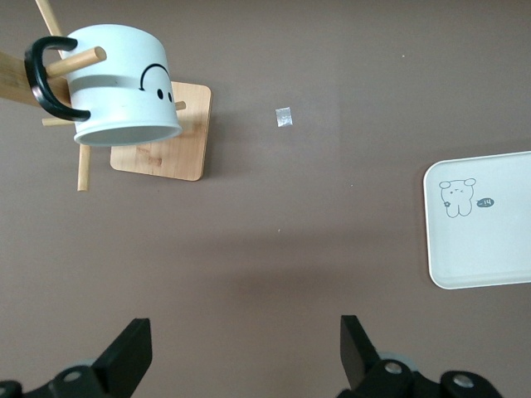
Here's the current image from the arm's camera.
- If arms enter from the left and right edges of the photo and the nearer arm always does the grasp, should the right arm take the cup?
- No.
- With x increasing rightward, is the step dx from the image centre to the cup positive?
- No.
